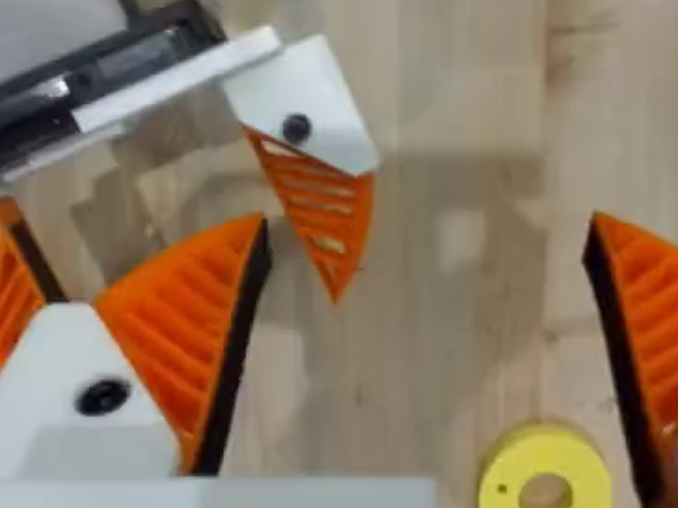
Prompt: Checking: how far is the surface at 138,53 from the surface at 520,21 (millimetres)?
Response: roughly 265 millimeters

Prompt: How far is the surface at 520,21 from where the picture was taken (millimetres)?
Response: roughly 408 millimeters

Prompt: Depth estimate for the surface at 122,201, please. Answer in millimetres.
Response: roughly 432 millimeters

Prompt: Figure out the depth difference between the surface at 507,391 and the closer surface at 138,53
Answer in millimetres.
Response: roughly 218 millimeters

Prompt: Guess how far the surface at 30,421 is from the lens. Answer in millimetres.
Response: roughly 123 millimeters

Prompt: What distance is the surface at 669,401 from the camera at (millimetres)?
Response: roughly 123 millimeters

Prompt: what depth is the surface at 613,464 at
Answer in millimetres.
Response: roughly 453 millimeters

